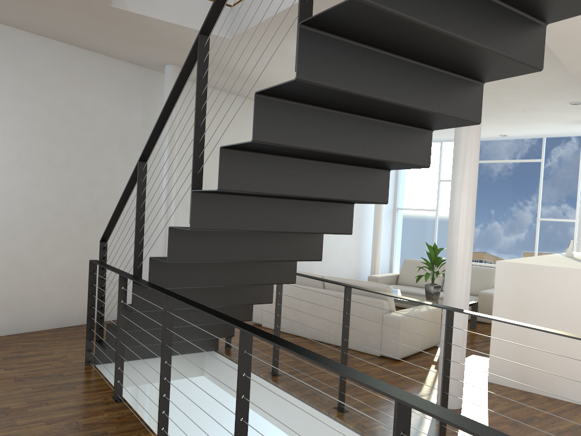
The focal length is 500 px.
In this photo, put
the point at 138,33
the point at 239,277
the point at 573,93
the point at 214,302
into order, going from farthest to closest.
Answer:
the point at 573,93 → the point at 138,33 → the point at 214,302 → the point at 239,277

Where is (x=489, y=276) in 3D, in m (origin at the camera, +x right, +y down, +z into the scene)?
(2.40, 0.55, 6.08)

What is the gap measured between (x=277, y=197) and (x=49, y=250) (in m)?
2.75

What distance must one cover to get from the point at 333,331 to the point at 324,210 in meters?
1.95

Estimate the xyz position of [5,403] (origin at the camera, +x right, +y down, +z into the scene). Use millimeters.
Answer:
(-1508, 913, 2660)

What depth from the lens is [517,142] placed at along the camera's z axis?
24.9ft

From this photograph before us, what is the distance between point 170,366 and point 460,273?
1703mm

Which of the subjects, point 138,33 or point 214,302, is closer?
point 214,302

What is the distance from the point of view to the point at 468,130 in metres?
2.89

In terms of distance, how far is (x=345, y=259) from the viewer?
25.4 feet

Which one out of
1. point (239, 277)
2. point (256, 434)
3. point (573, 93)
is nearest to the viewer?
point (239, 277)

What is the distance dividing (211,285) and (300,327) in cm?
188

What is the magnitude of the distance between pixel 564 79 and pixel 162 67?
3.66m

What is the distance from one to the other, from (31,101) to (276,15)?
2123 mm

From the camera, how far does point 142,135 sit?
483cm

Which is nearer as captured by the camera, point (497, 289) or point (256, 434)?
point (497, 289)

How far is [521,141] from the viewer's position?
297 inches

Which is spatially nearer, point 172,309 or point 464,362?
point 172,309

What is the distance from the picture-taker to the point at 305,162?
2161 millimetres

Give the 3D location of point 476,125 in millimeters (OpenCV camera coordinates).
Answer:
(1069, -606, 2893)

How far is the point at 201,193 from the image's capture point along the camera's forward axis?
2.16 metres

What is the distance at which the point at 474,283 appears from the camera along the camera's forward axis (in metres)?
6.13

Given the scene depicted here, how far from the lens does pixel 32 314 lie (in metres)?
4.14
